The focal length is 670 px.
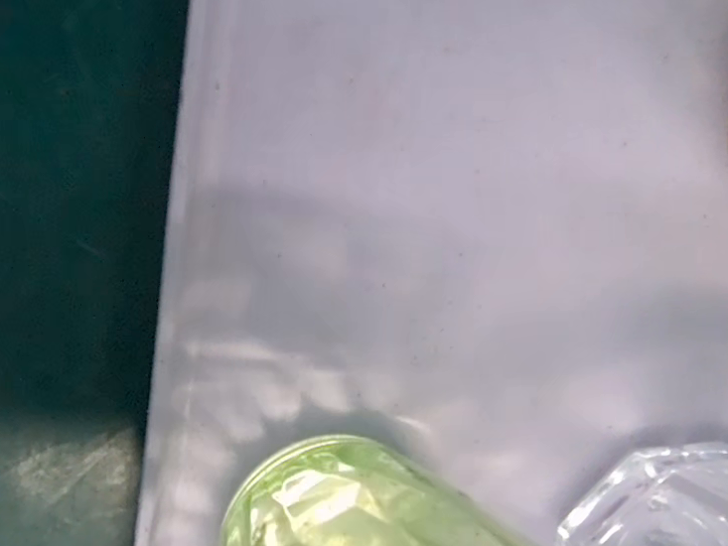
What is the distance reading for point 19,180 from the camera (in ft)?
0.40

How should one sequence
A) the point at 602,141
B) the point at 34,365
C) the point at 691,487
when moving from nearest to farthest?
the point at 34,365, the point at 602,141, the point at 691,487

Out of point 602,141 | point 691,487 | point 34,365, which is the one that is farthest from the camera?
point 691,487

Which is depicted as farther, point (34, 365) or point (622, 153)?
point (622, 153)

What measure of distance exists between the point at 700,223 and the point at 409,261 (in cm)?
6.8

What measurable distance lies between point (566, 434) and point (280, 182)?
91 millimetres

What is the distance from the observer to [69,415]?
131mm

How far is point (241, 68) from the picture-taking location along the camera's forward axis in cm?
13.0

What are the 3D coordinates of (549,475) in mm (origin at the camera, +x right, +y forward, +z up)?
(44, 170, -47)

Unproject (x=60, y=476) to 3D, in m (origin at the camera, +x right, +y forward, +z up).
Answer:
(-0.067, 0.133, -0.041)

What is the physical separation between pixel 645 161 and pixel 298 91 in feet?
0.26

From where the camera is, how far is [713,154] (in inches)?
6.56

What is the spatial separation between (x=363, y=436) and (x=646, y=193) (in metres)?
0.08

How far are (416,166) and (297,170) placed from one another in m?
0.03

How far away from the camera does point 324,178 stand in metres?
0.14

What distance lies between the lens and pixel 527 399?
16.4cm

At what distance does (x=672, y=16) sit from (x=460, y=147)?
4.9cm

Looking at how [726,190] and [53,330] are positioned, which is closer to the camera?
[53,330]

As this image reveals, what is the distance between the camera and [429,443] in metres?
0.16

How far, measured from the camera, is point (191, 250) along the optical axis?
0.13 m

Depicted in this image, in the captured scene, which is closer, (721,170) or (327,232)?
(327,232)

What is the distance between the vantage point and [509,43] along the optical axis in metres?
0.15

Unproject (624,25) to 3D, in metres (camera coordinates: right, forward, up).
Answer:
(0.050, 0.154, 0.045)
